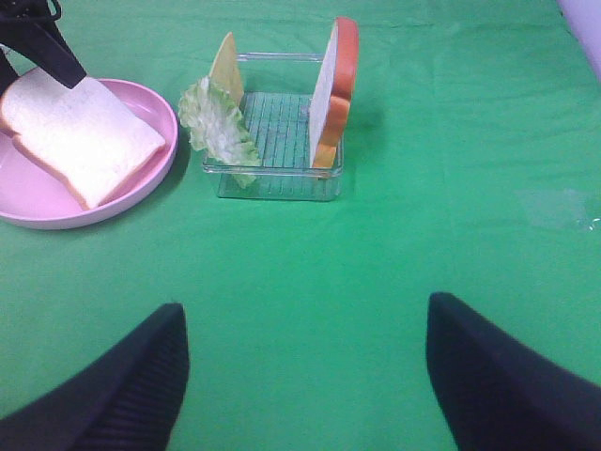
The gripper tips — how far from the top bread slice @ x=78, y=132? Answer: 42.9 cm
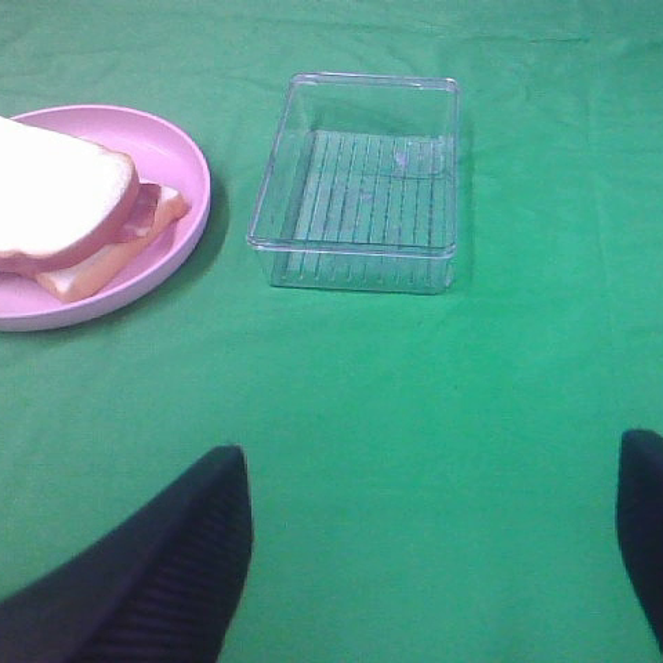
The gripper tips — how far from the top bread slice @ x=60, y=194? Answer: 41.0 cm
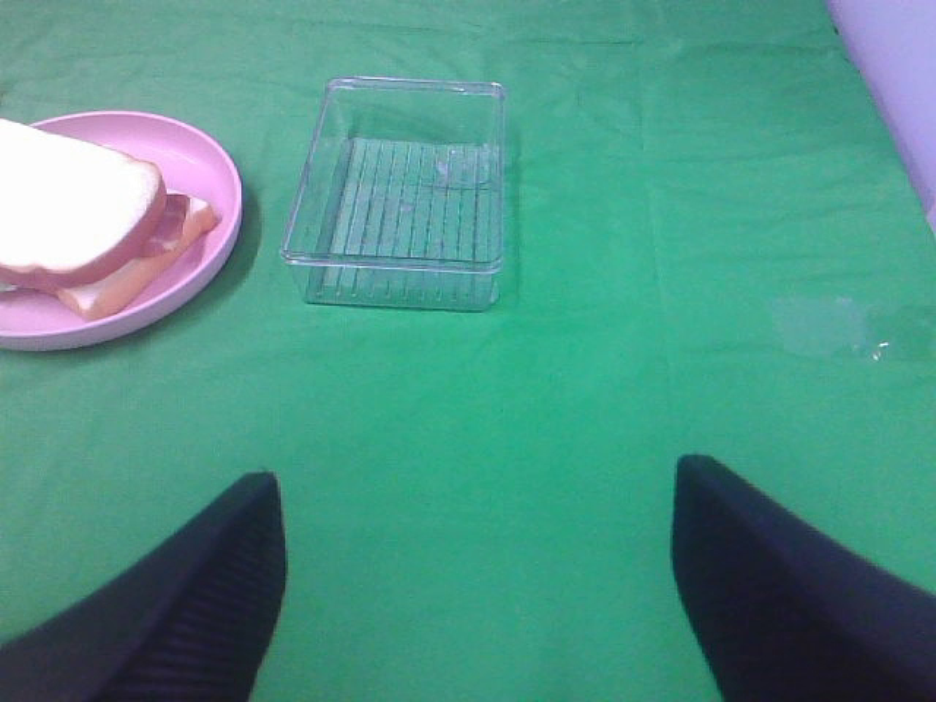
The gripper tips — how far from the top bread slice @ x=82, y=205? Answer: 40.9 cm
